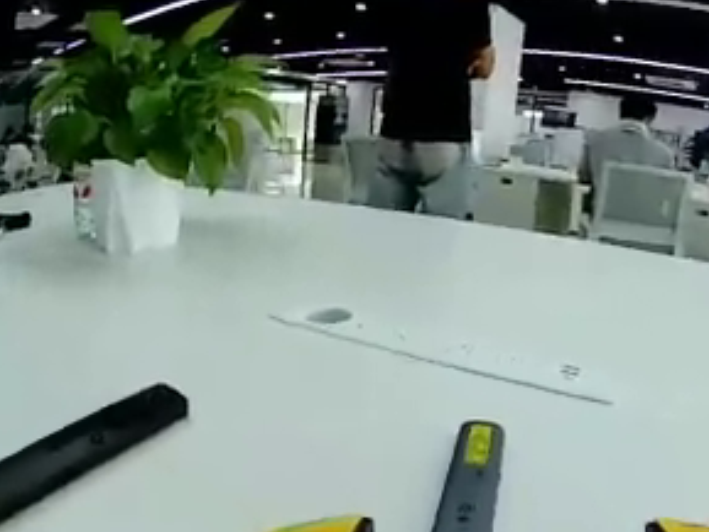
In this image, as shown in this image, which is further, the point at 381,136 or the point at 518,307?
the point at 381,136

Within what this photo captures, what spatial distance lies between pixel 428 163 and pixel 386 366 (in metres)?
1.621

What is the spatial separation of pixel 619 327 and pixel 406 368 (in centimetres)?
22.7

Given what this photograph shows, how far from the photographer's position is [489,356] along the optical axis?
1.247ft

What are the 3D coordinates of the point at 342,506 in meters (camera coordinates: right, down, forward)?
(-0.010, 0.109, 0.221)

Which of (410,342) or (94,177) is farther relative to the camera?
(94,177)

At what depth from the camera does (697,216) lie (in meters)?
2.308

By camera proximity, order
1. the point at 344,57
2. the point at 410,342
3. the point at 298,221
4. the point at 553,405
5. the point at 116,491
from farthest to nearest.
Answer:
1. the point at 344,57
2. the point at 298,221
3. the point at 410,342
4. the point at 553,405
5. the point at 116,491

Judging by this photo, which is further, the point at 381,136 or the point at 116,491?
the point at 381,136

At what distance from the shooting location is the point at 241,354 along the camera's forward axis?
38.4 centimetres

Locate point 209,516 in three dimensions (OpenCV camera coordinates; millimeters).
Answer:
(-73, 110, 212)

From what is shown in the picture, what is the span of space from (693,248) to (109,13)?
2.754 meters

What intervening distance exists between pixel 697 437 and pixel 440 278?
369 mm

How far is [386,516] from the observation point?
0.701 feet

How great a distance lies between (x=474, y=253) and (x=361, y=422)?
0.471 m

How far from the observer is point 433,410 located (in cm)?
30.7

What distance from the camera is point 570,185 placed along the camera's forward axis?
2907mm

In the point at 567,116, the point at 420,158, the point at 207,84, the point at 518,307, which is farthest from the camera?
the point at 567,116

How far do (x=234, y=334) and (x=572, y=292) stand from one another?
1.214 ft

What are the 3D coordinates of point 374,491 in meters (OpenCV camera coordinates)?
(0.005, 0.107, 0.231)

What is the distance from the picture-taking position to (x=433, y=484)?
23.6 cm

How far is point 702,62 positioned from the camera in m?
4.531

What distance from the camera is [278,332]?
16.80 inches
